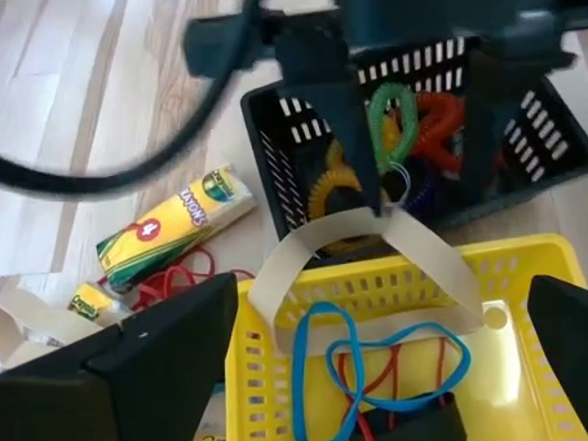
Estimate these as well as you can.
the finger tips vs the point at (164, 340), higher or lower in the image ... higher
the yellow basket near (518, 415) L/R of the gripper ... right
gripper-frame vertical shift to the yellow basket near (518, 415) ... down: 11 centimeters
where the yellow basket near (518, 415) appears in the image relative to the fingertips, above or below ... below
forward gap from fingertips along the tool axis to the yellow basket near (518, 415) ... 6 centimeters
